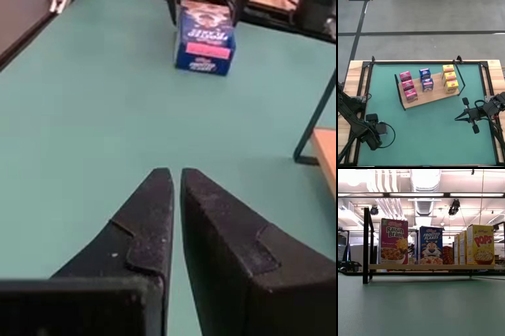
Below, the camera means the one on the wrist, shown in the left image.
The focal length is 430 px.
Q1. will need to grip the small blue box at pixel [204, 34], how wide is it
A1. around 7.0 centimeters

